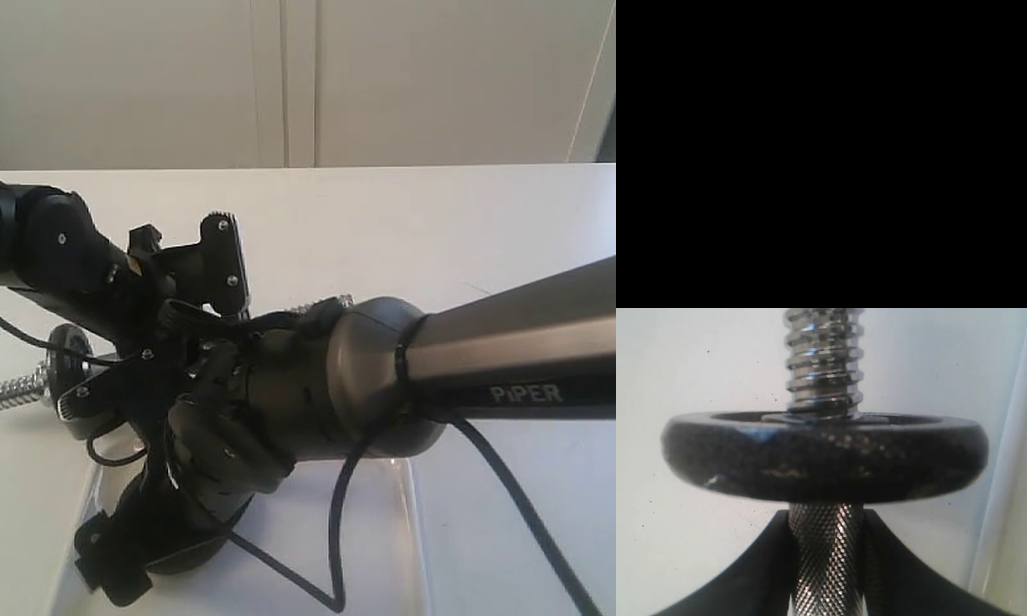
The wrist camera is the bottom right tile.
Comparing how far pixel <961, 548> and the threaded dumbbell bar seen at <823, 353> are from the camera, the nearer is the threaded dumbbell bar seen at <823, 353>.
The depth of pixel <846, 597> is 3.6in.
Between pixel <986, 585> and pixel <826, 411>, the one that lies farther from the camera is pixel <986, 585>.
